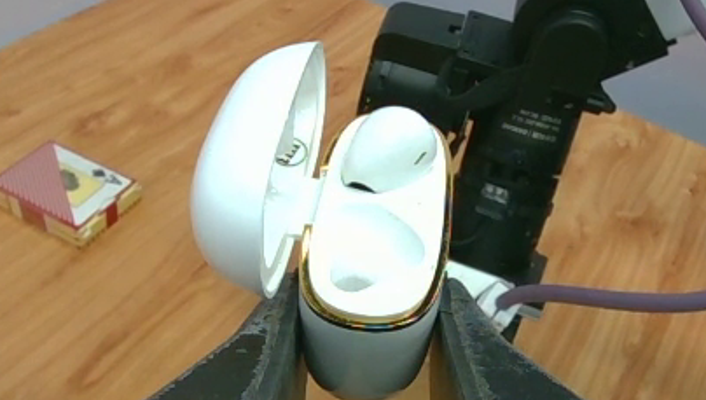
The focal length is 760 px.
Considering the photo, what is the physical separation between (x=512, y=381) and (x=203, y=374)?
0.127 feet

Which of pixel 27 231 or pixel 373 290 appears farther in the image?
pixel 27 231

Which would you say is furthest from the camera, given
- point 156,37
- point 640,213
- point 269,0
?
point 269,0

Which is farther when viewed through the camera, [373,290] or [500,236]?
[500,236]

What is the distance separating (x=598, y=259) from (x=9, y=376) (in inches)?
17.34

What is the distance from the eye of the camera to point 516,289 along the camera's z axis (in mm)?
400

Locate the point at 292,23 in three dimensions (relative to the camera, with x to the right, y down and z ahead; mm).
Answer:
(-65, -192, 826)

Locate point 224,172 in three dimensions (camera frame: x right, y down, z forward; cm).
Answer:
(-1.8, -0.4, 10.8)

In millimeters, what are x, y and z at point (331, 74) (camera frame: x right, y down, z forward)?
(-21, -127, 765)

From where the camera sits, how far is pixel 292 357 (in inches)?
4.41

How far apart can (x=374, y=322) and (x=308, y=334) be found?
0.013m

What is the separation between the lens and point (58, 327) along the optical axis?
50.9 centimetres

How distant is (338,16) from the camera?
850 mm

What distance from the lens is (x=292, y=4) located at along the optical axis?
33.71 inches

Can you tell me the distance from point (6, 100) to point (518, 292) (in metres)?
0.504

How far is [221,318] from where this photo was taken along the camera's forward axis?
1.735 ft

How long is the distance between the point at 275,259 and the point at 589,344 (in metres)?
0.476

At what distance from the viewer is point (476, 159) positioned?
40.9cm

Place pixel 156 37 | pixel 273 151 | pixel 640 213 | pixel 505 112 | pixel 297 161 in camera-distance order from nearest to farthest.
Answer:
1. pixel 273 151
2. pixel 297 161
3. pixel 505 112
4. pixel 640 213
5. pixel 156 37

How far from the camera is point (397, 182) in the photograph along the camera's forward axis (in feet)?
0.420

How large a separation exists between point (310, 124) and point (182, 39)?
0.684m

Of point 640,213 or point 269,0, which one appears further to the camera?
point 269,0

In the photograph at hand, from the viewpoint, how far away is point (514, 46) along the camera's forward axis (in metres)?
0.378
